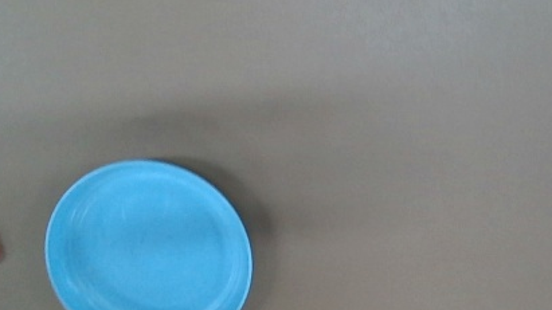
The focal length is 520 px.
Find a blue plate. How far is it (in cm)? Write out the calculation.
Position in the image: (151, 262)
Endpoints: (46, 257), (251, 257)
Span in the image = 251 − 46 = 205 px
Real span ≈ 19.6 cm
Depth = focal length × real span / span in the image = 520 × 19.6 / 205 = 49.7 cm
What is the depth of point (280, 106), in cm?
48.3
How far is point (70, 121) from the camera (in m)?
0.487
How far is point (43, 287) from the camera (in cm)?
52.9
